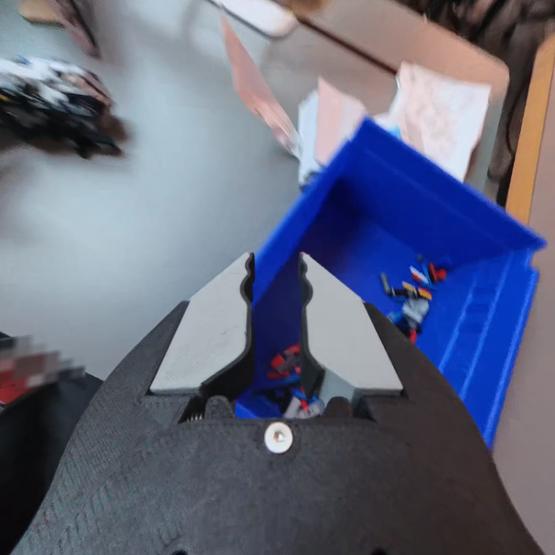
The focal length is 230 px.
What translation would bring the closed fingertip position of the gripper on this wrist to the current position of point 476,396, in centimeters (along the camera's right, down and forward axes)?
(15.6, 10.7, 2.9)

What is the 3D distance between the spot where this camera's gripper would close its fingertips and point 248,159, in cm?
21.7

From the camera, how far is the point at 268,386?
24.6cm

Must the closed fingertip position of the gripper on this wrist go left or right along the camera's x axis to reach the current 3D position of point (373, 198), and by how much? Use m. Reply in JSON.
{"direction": "right", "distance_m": 0.117}

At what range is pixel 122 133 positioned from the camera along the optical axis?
0.954 ft

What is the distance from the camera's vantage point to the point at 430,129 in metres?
0.351

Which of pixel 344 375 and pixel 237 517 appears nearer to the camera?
pixel 237 517

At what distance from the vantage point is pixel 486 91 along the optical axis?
0.373 m

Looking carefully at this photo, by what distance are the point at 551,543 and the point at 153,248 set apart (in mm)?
445

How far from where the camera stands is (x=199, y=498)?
41mm

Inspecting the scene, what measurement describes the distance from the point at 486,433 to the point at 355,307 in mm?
163

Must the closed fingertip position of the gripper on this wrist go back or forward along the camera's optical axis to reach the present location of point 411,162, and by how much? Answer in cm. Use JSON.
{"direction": "forward", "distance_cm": 7.4}

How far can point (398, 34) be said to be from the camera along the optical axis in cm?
41.9

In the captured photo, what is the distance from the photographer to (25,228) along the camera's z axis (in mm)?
248

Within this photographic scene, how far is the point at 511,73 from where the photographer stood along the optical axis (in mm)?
1476

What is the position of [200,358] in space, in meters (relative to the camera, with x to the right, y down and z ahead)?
(-0.024, 0.025, 0.071)

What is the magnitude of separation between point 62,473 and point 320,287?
91mm

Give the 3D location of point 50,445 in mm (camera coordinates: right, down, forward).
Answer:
(-272, 202, 279)

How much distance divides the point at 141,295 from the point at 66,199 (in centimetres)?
14.1

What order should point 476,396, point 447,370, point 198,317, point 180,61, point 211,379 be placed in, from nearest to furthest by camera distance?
point 211,379
point 198,317
point 476,396
point 447,370
point 180,61

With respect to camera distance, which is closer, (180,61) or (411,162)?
(411,162)

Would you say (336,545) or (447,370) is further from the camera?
(447,370)

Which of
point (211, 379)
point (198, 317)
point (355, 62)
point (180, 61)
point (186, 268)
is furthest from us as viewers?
point (355, 62)

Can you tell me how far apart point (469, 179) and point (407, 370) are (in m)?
0.431

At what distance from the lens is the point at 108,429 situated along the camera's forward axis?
54 millimetres

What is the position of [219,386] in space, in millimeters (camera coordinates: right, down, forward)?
(-17, 31, 66)

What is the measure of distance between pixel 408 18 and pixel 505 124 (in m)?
0.269
